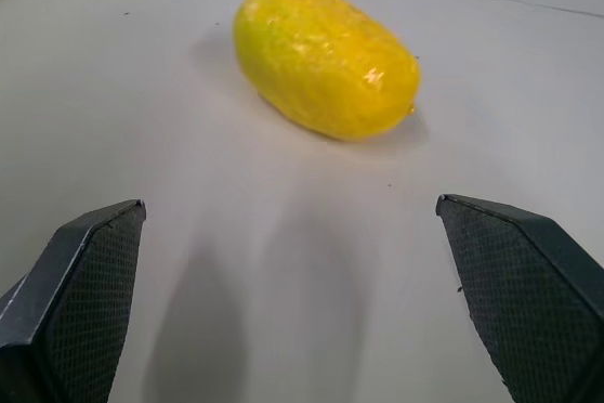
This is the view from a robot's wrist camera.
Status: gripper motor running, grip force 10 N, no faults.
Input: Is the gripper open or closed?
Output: Open
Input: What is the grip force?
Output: 10 N
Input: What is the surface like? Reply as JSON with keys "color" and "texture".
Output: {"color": "white-grey", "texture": "smooth"}
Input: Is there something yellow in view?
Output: Yes, there is a yellow object in view.
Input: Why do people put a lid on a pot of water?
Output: A lid traps heat, so the water boils faster.
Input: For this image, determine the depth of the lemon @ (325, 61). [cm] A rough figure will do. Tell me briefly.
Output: Maybe 15cm.
